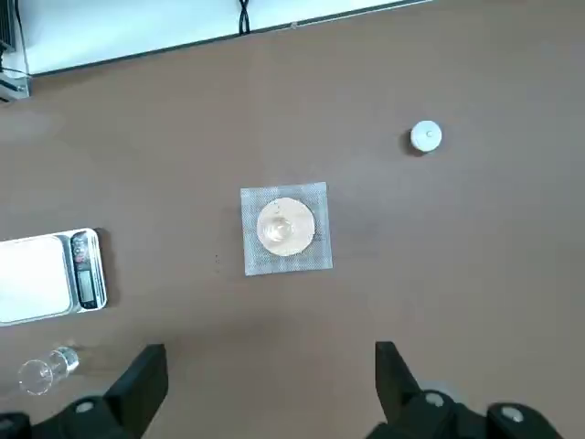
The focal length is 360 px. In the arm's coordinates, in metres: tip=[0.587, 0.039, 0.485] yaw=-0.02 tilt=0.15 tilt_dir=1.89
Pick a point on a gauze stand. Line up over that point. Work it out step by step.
Gauze stand: pixel (286, 228)
Where the gripper would land: (301, 265)
Gap right in the picture ≈ -0.021 m
Gap up in the picture ≈ 0.055 m
Picture right, in the arm's axes = (cos(yaw), sin(yaw)) = (cos(-0.02), sin(-0.02)) = (1.000, -0.020)
Picture up, in the arm's axes = (-sin(yaw), cos(yaw)) = (0.020, 1.000)
Move = gap right × picture right + gap up × picture up = -0.021 × (1.000, -0.020) + 0.055 × (0.020, 1.000) = (-0.020, 0.055) m
Target = tip + move = (0.587, 0.039) + (-0.020, 0.055) = (0.567, 0.094) m
Distance to move = √((-0.020)² + 0.055²) = 0.059 m
Lined up already (within 0.02 m)? 0.059 ≥ 0.02, so no
